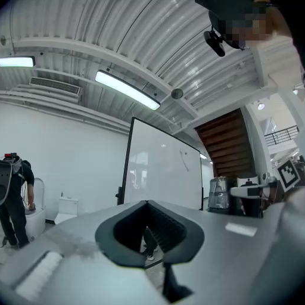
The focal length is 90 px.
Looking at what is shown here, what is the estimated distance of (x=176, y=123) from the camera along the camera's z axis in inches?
95.87

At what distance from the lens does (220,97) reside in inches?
61.09

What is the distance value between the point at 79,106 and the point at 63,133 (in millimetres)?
765

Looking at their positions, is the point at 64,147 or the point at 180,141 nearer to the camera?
the point at 180,141

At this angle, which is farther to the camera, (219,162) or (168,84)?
(219,162)

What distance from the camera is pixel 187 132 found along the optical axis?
2.472m

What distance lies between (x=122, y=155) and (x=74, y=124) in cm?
151.7

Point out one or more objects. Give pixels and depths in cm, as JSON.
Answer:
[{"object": "whiteboard", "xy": [164, 173], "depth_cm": 79.8}]

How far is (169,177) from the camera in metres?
0.823

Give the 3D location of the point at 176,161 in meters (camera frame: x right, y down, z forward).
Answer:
(0.249, 0.097, 0.938)

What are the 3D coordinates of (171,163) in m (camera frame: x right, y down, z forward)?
(0.194, 0.110, 0.889)

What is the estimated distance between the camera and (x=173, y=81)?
141.2 centimetres

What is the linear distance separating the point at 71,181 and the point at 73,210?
0.631 m

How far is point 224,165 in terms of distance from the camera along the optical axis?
2546mm

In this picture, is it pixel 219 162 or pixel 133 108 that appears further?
pixel 219 162

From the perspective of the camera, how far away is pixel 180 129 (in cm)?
228.8

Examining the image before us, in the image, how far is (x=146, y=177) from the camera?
2.198ft

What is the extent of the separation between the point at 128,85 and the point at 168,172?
135.2 cm
